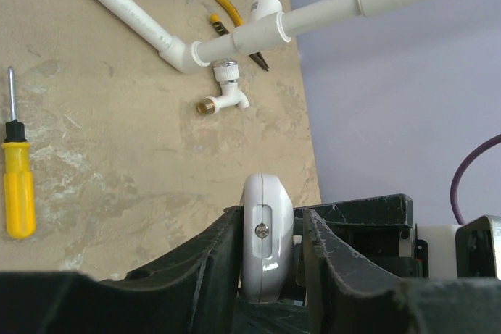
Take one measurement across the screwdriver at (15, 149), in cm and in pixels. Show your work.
Actual size ≈ 14.8 cm
Edges: (9, 67), (22, 238)
Size in the image = √((22 − 9)² + (238 − 67)²) = 171 px
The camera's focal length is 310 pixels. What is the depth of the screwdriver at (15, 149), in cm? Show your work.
Distance from the camera = focal length × actual size ÷ size in the image = 310 × 14.8 ÷ 171 = 26.8 cm
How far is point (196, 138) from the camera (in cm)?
45.2
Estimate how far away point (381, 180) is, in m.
0.765
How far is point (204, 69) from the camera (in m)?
0.477
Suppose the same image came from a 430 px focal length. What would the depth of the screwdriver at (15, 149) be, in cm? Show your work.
Distance from the camera = focal length × actual size ÷ size in the image = 430 × 14.8 ÷ 171 = 37.2 cm
